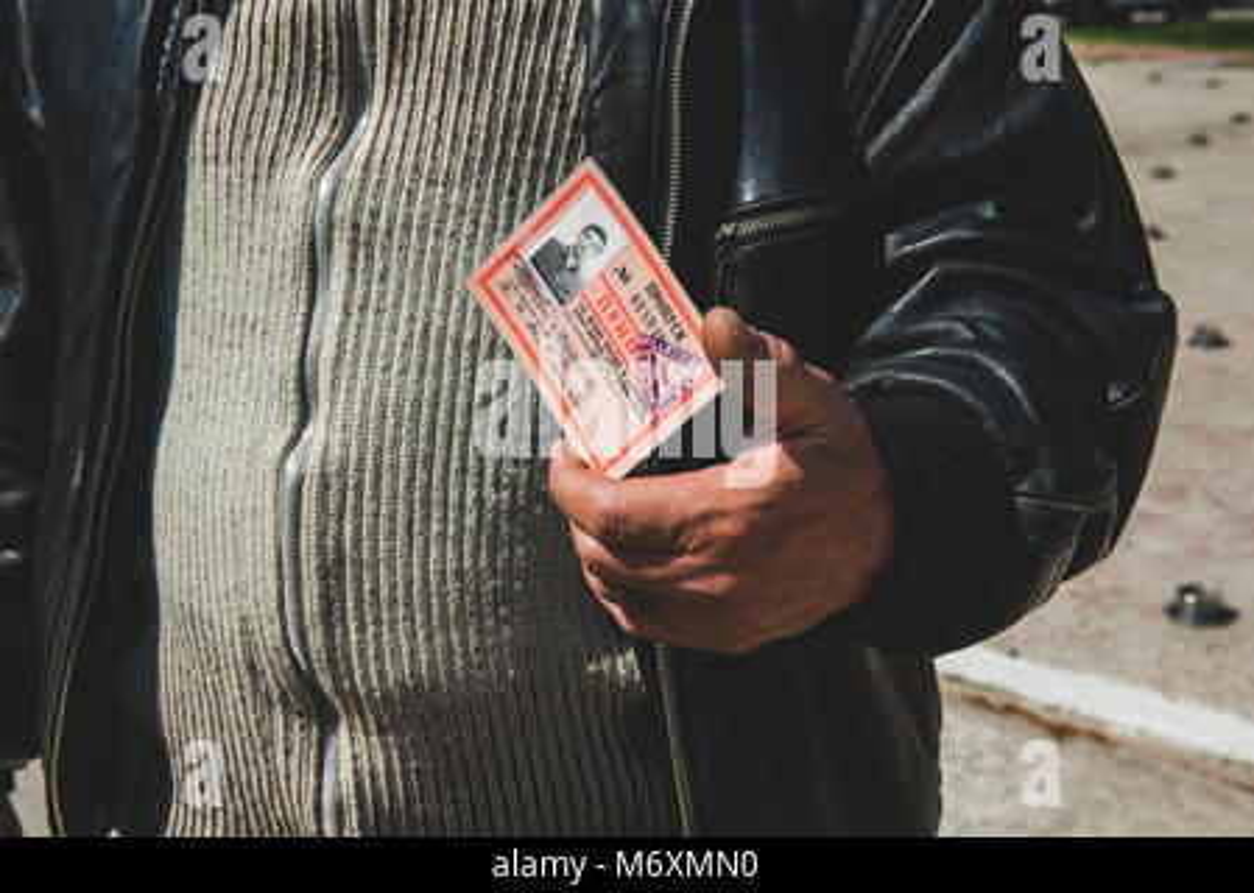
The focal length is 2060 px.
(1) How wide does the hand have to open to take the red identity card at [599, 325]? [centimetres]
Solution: About 6.6 cm
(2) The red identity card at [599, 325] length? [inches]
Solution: About 3.9 in
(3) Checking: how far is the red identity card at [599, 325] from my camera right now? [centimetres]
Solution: About 77.1 cm
